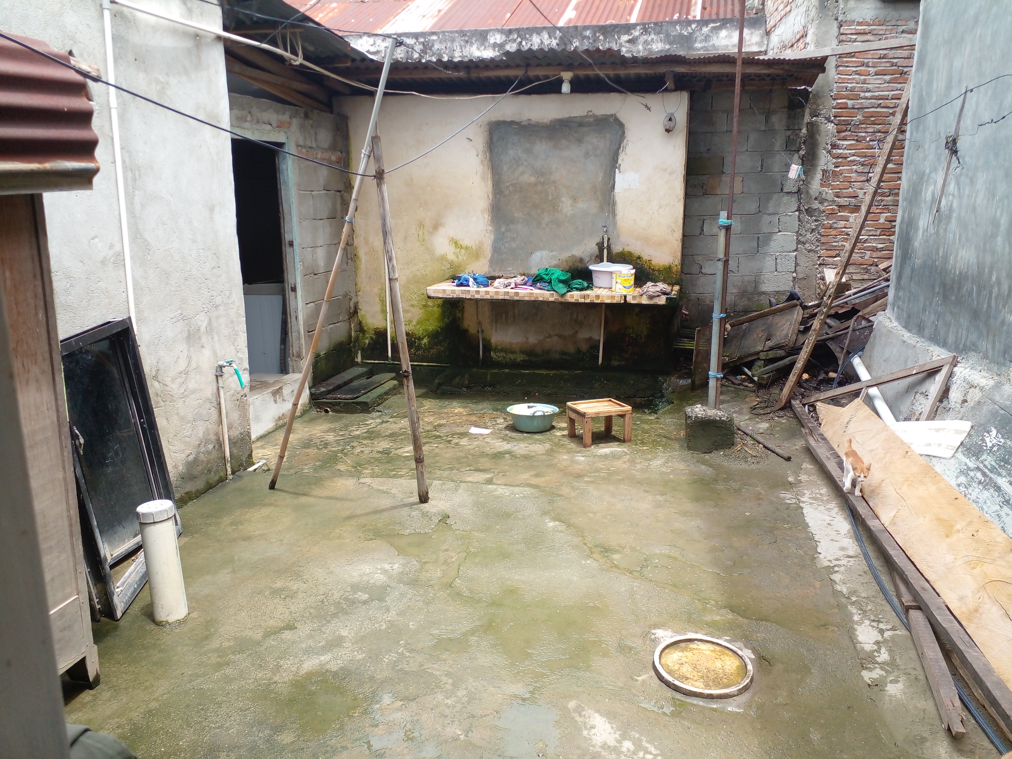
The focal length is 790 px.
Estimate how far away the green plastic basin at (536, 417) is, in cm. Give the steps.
Edge pixels: (507, 410), (559, 410)
Real size ≈ 36.3 cm
Size in pixels = 559 - 507 = 52 px
Distance from the camera = focal length · real size / size in pixels = 790 · 36.3 / 52 = 551.5 cm
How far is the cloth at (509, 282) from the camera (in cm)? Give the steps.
Edge pixels: (492, 285), (527, 280)
Real size ≈ 26.2 cm
Size in pixels = √((527 - 492)² + (285 - 280)²) = 35 px
Distance from the camera = focal length · real size / size in pixels = 790 · 26.2 / 35 = 591.4 cm
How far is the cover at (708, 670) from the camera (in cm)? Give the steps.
Edge pixels: (653, 658), (753, 673)
Real size ≈ 32.7 cm
Size in pixels = √((753 - 653)² + (673 - 658)²) = 101 px
Distance from the camera = focal length · real size / size in pixels = 790 · 32.7 / 101 = 255.8 cm
